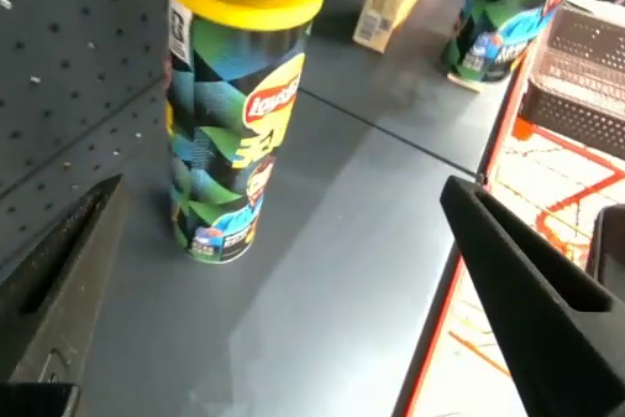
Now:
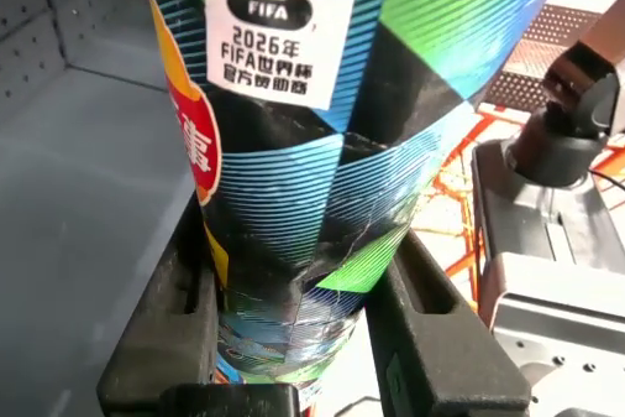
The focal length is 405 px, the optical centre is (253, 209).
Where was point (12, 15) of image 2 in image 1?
hidden
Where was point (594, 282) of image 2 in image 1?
out of view
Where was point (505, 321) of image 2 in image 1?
hidden
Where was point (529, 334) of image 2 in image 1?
hidden
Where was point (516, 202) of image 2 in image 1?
out of view
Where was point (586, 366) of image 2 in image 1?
out of view
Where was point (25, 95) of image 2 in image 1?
hidden
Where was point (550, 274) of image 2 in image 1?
out of view
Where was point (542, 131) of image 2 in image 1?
out of view
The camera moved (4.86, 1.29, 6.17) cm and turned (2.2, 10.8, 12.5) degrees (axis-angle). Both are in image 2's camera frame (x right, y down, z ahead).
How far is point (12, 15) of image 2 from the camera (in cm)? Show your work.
Match in image 1: hidden, so can't triangulate
Depth by eye ≈ 32.5 cm
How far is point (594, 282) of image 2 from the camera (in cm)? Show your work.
Match in image 1: out of view, so can't triangulate
Depth by eye ≈ 40.5 cm
